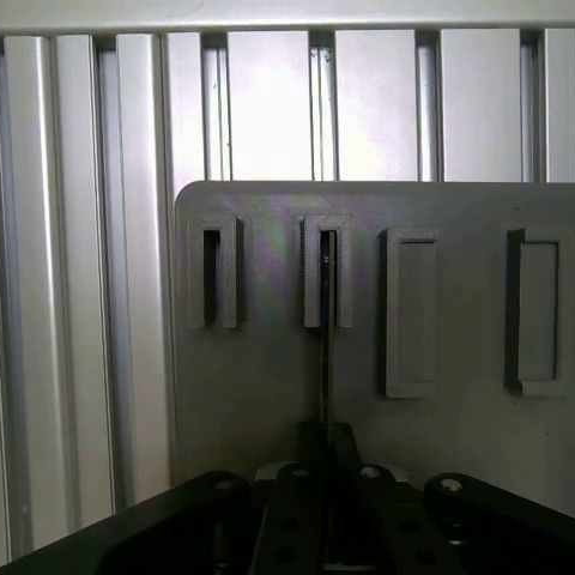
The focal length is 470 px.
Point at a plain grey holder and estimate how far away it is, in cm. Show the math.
Pixel: (538, 270)
Edge pixels: (539, 396), (541, 228)
Size in pixels = sqrt((541 - 539)^2 + (396 - 228)^2) = 168 px
Physical size ≈ 5.8 cm
Distance from the camera = focal length * physical size / size in pixels = 470 * 5.8 / 168 = 16.2 cm
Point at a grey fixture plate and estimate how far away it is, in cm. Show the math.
Pixel: (429, 395)
Edge pixels: (422, 478), (424, 183)
Size in pixels = sqrt((424 - 422)^2 + (478 - 183)^2) = 295 px
Physical size ≈ 10.7 cm
Distance from the camera = focal length * physical size / size in pixels = 470 * 10.7 / 295 = 17.0 cm
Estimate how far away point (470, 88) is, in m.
0.17
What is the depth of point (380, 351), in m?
0.17
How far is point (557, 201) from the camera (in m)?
0.17
